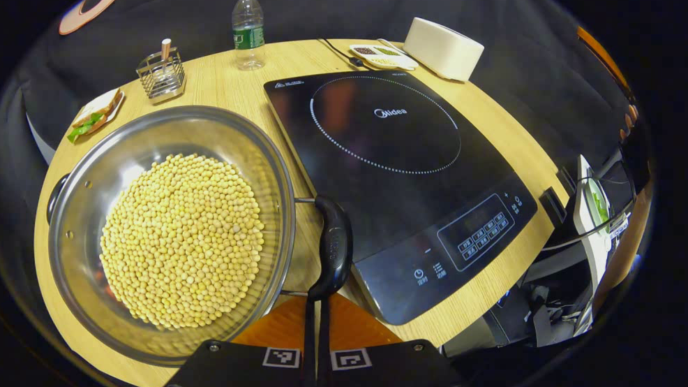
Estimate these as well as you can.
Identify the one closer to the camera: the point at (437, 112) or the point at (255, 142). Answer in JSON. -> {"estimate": "point at (255, 142)"}
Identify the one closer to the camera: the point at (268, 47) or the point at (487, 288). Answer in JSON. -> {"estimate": "point at (487, 288)"}
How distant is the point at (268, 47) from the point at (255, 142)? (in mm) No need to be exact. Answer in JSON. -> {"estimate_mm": 529}
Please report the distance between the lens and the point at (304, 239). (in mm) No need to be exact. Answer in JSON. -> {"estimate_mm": 208}
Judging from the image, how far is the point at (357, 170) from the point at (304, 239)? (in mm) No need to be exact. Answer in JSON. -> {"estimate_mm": 89}
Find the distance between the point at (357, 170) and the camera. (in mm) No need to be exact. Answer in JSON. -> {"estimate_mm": 203}
